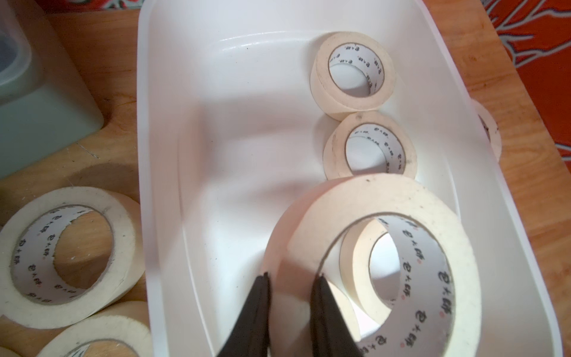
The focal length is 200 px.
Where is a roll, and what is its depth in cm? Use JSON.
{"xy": [351, 48], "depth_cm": 29.1}
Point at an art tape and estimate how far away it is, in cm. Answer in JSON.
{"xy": [433, 322], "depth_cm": 11.6}
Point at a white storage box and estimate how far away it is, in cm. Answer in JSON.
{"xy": [235, 127], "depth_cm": 26.7}
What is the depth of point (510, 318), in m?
0.202
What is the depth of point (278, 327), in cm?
8.1
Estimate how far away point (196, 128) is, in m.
0.254
